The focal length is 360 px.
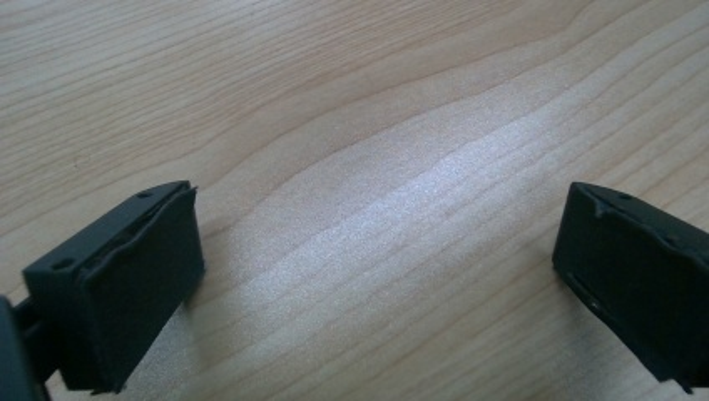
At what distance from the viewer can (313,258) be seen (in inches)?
3.81

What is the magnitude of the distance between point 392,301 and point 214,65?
0.095 metres

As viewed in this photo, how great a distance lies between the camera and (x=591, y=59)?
0.124 metres

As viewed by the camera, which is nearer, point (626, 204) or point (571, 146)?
point (626, 204)

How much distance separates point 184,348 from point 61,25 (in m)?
0.122

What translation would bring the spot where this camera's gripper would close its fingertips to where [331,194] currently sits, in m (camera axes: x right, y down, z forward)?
(-0.016, -0.004, -0.008)

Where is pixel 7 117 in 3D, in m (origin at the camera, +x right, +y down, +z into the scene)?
(-0.108, -0.026, 0.112)

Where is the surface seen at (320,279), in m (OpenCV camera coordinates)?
(-0.009, 0.021, 0.095)

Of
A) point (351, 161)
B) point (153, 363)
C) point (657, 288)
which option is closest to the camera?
point (657, 288)

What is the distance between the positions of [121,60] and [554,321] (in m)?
0.154

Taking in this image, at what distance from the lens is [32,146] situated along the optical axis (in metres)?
0.109

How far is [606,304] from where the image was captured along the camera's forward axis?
0.073m

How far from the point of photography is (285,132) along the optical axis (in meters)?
0.112

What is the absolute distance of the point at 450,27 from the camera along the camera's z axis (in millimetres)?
129

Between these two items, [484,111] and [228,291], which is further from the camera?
[484,111]

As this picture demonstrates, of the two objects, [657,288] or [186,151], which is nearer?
[657,288]

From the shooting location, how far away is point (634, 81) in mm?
121

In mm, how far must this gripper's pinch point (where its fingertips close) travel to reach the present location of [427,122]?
29

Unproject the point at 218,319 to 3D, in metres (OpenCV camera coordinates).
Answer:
(-0.034, 0.030, 0.091)

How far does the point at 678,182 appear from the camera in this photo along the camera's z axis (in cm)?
10.7

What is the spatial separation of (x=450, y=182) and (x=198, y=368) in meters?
0.082

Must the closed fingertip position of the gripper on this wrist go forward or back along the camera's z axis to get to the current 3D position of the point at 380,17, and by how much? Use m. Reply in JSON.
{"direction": "forward", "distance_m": 0.019}

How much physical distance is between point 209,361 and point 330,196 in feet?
0.169

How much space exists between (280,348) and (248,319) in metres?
0.011

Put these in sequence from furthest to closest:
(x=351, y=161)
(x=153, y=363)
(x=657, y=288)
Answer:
1. (x=351, y=161)
2. (x=153, y=363)
3. (x=657, y=288)

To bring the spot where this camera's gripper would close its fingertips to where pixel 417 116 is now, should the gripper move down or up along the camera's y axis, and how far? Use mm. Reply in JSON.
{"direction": "up", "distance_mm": 29}

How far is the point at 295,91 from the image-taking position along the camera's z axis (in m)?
0.118
